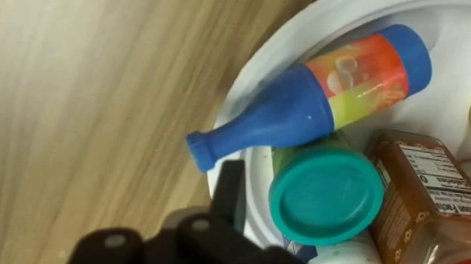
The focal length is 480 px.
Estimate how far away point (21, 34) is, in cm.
21.2
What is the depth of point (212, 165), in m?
0.198
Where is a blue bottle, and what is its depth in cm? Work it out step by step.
Position in the image: (359, 78)
Edge pixels: (190, 152), (426, 49)
Span in the image = √((426 - 190)² + (152 - 49)²) = 257 px
Physical span ≈ 10.9 cm
Depth = focal length × physical span / span in the image = 480 × 10.9 / 257 = 20.4 cm
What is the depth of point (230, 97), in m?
0.220
